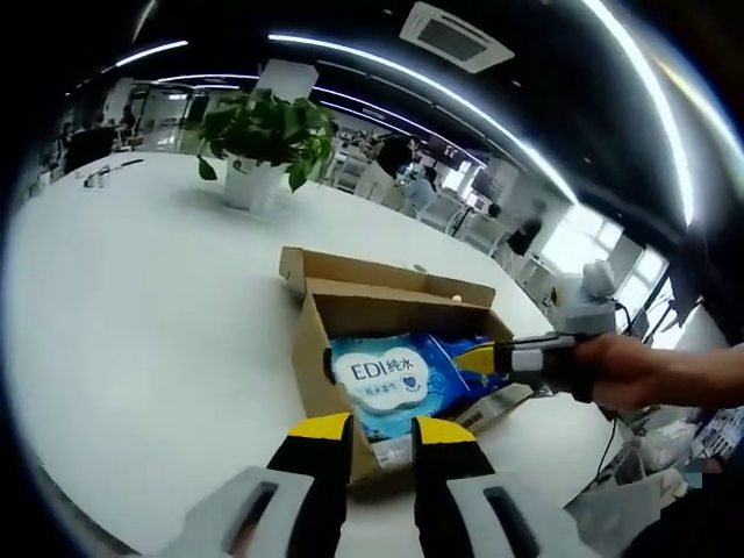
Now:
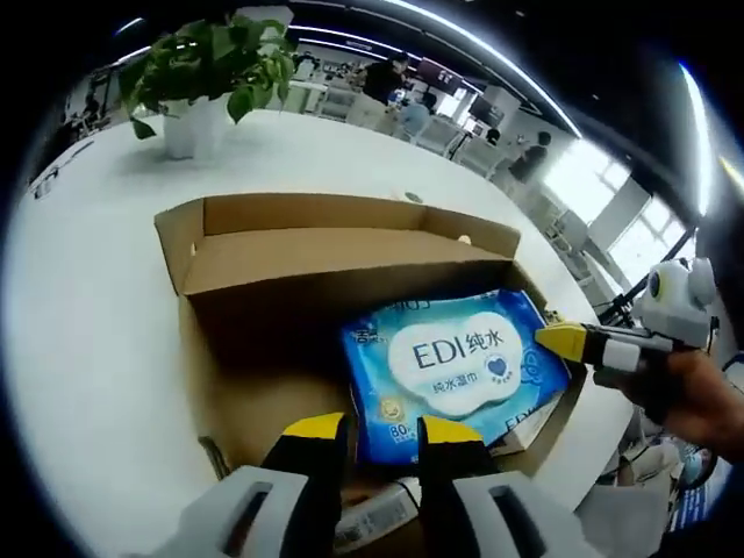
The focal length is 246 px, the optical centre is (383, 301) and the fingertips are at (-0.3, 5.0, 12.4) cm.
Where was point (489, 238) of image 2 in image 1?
[474, 296]
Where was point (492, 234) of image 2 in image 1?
[476, 292]
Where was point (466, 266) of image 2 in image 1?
[455, 311]
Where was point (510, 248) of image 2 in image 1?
[488, 301]
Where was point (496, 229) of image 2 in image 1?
[479, 289]
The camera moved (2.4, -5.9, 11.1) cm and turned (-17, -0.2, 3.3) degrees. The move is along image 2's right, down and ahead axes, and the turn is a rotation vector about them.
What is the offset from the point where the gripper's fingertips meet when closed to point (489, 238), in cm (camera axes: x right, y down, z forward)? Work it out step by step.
Match in image 1: (474, 296)
Lens distortion: too large to triangulate
Depth ≈ 27.0 cm
Right of the camera ≈ 12.9 cm
Down from the camera ≈ -7.6 cm
Offset = (right, down, depth) − fingertips = (12.9, -7.6, 27.0) − (-0.3, 5.0, 12.4) = (13.2, -12.6, 14.6) cm
Between the fingers? no
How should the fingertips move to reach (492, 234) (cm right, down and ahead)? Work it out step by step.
Match in image 1: (476, 292)
Lens distortion: too large to triangulate
Depth ≈ 26.9 cm
Right of the camera ≈ 13.2 cm
Down from the camera ≈ -8.2 cm
Offset = (right, down, depth) − fingertips = (13.2, -8.2, 26.9) − (-0.3, 5.0, 12.4) = (13.5, -13.2, 14.5) cm
Between the fingers? no
